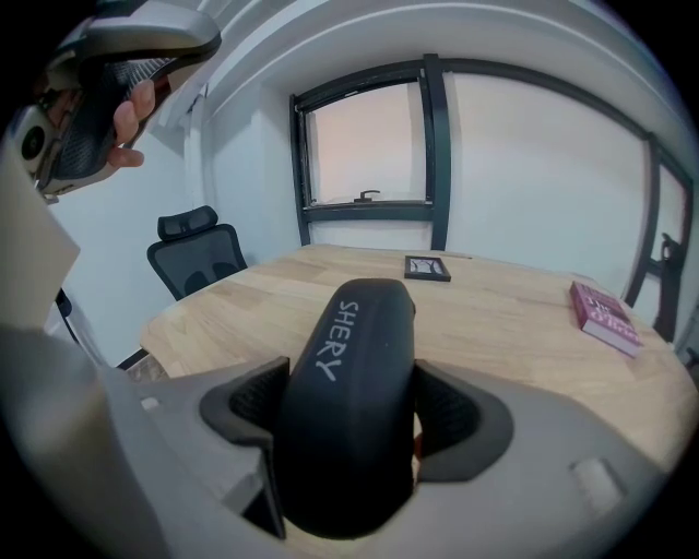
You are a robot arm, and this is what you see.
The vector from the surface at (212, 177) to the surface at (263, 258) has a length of 38.2 inches.
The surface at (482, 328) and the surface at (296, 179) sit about 49.5 inches from each other.
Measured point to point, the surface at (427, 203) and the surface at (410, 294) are 27.2 inches apart.
